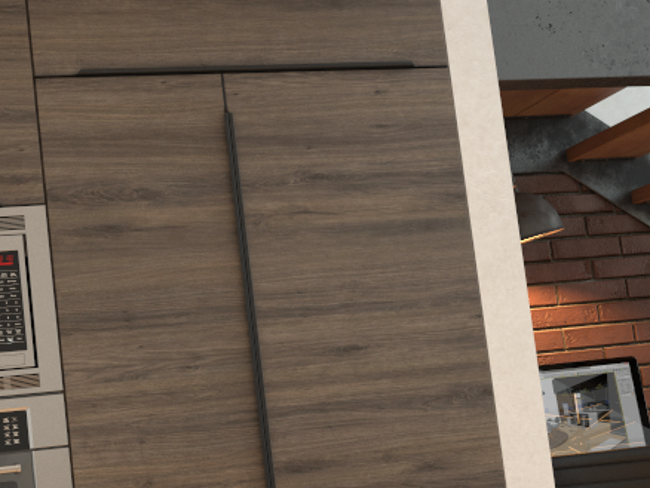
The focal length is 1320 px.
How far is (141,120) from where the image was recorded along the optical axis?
10.1 ft

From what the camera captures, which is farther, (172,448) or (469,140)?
(469,140)

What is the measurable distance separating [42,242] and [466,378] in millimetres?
1078

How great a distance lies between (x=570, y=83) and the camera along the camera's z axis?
12.2ft

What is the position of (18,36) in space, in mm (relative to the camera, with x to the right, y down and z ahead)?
(-705, -478, 3013)

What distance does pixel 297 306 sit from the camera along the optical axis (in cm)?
312

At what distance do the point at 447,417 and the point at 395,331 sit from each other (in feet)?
0.80

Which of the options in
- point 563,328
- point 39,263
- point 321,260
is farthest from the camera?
point 563,328

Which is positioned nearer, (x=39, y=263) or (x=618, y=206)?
(x=39, y=263)

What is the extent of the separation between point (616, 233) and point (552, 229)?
0.69 m

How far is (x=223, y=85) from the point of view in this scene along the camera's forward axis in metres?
3.16

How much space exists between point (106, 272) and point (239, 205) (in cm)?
36

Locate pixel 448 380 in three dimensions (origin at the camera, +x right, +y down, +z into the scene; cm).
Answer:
(30, 33, 321)

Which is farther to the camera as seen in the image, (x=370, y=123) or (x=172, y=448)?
(x=370, y=123)

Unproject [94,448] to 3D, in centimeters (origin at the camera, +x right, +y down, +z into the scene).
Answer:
(-51, 46, 290)

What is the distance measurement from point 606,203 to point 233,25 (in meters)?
2.29

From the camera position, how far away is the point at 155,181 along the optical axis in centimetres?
306

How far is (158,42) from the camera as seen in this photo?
10.3 feet

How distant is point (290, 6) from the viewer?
326cm

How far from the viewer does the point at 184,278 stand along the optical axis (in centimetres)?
304

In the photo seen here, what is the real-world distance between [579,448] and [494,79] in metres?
1.73

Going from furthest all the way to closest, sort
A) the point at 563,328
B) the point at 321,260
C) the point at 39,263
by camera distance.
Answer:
the point at 563,328 > the point at 321,260 > the point at 39,263

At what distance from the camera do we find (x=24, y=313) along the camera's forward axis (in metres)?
2.90
